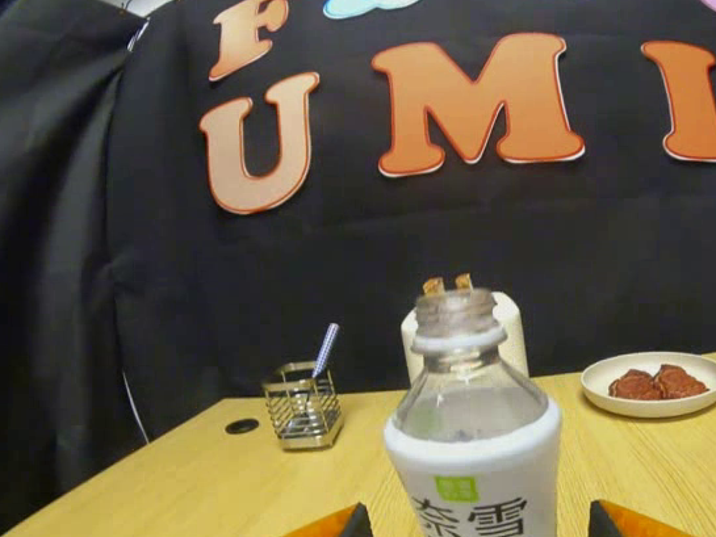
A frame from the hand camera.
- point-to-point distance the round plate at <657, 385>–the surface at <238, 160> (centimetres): 82.2
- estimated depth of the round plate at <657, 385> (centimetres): 36.6
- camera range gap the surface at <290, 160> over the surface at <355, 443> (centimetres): 32.4
